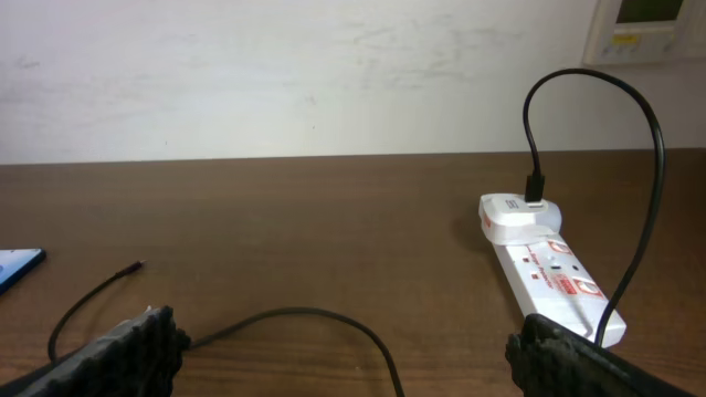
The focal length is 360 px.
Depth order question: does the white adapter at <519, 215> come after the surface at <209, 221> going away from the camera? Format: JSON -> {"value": false}
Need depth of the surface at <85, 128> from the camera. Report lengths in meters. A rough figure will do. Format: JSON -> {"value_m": 0.62}
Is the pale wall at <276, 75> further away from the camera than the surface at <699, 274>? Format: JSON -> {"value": true}
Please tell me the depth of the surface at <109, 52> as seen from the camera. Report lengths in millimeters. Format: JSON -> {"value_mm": 556}
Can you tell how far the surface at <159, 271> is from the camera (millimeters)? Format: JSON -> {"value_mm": 379}
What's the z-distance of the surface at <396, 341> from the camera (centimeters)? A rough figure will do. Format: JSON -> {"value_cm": 29}
